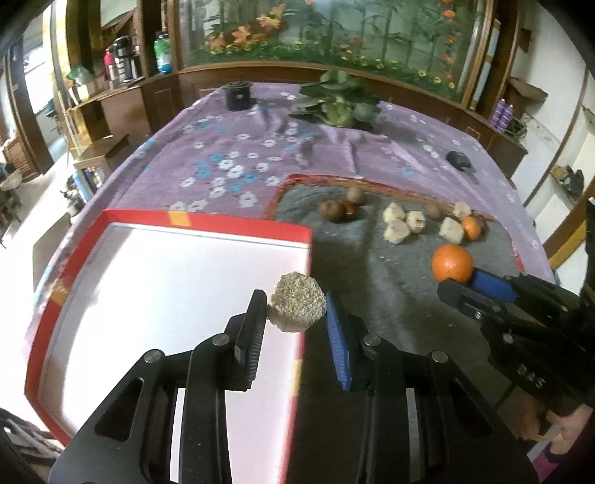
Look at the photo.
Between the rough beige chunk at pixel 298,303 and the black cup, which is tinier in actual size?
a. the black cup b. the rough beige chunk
b
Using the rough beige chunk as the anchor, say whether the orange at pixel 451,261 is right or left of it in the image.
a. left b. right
b
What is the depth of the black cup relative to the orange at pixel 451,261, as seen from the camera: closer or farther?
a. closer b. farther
b
